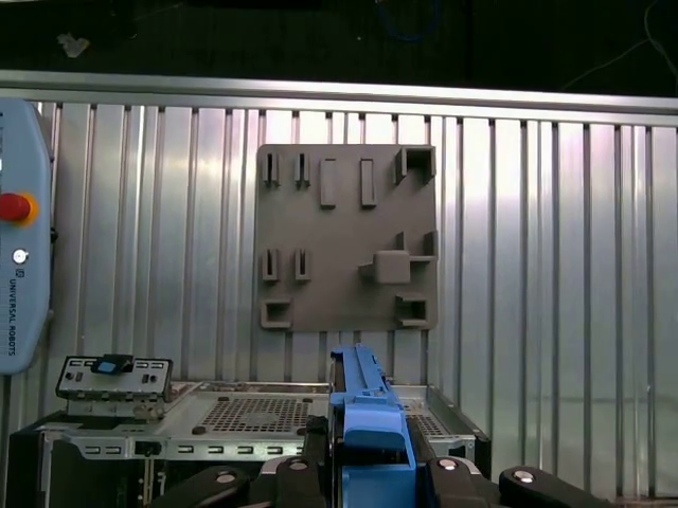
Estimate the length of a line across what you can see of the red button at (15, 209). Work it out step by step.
Actual size ≈ 2.7 cm
Edges: (15, 194), (15, 220)
Size in the image = 220 - 194 = 26 px
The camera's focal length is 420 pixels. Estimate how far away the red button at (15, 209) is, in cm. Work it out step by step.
Distance from the camera = focal length × actual size / size in the image = 420 × 2.7 / 26 = 43.6 cm
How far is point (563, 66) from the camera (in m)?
1.352
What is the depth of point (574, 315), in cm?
50.5
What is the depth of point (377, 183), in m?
0.487
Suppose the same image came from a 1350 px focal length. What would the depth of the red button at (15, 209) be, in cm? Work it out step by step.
Distance from the camera = focal length × actual size / size in the image = 1350 × 2.7 / 26 = 140.2 cm
